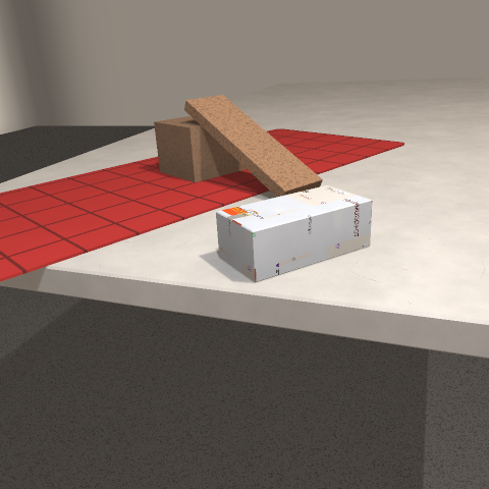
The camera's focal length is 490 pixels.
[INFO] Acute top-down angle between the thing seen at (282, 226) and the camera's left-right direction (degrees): 31°
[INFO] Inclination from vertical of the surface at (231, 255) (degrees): 0°
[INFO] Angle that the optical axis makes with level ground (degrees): 23°
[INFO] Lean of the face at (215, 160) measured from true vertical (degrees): 0°
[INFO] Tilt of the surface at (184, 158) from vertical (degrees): 0°
